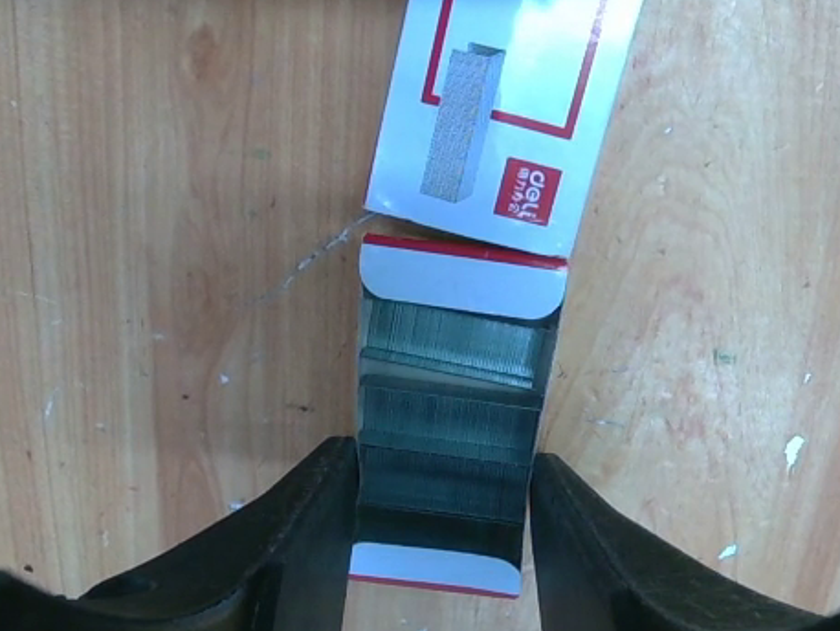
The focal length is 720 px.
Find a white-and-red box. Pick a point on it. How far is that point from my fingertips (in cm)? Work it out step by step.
Where the fingertips would meet: pixel (442, 461), depth ≈ 14.9 cm
White-and-red box: pixel (534, 2), depth ≈ 11.7 cm
Ahead = object depth − fingertip depth = 11.7 − 14.9 = -3.2 cm
Right of the fingertips ≈ 1.5 cm
Down from the fingertips ≈ -7.9 cm
Straight-line distance = √(ahead² + right² + down²) = √((-3.2)² + 1.5² + (-7.9)²) = 8.7 cm
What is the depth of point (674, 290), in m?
0.140
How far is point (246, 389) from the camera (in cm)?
15.2
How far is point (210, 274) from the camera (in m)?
0.145
